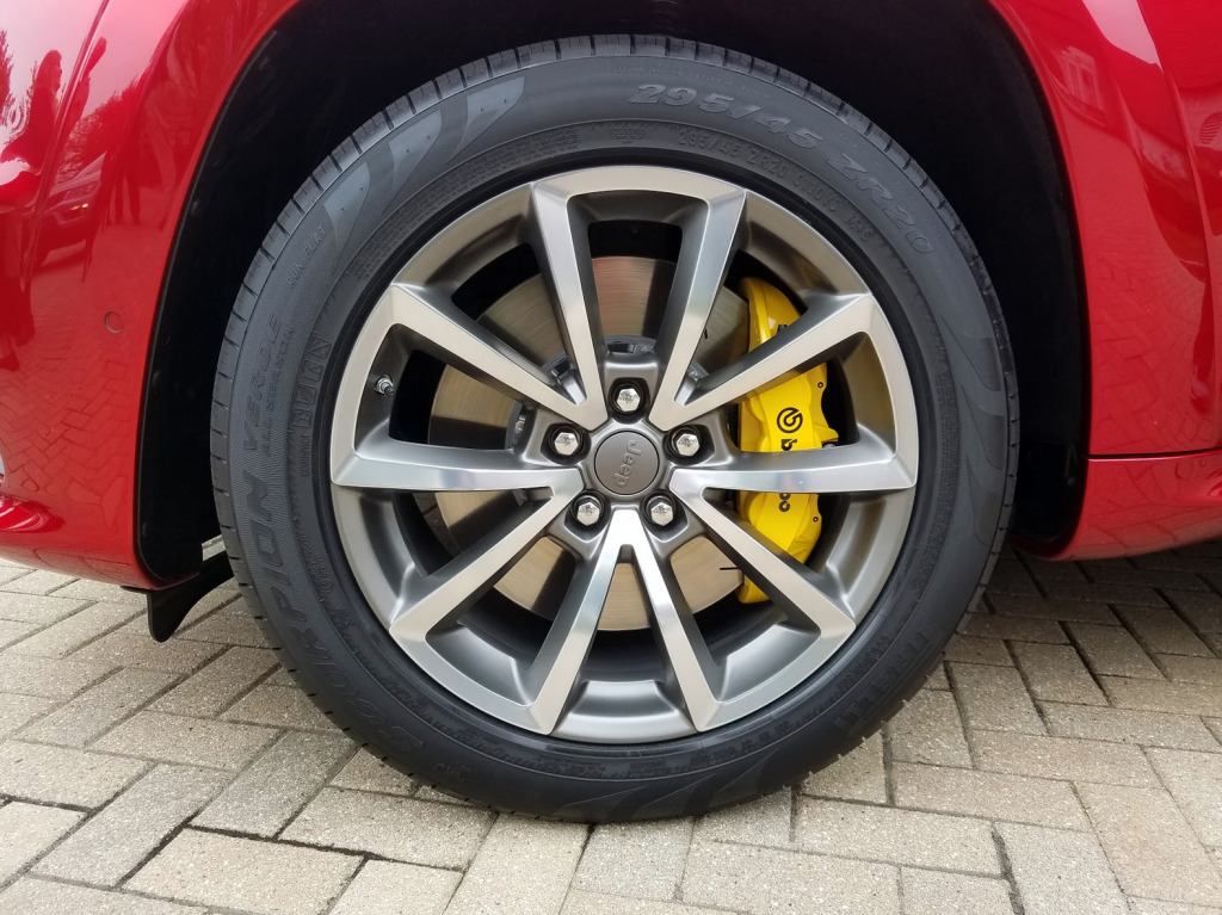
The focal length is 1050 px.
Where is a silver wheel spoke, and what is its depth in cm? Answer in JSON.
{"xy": [806, 470], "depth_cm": 97.5}
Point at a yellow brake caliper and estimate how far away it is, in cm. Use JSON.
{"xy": [779, 433], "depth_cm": 103.1}
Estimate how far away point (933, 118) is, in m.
1.01
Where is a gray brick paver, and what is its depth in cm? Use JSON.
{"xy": [133, 824], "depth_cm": 99.7}
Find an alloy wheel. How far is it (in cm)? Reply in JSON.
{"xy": [545, 484], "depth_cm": 97.9}
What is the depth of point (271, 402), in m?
0.93
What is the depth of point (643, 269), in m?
1.07
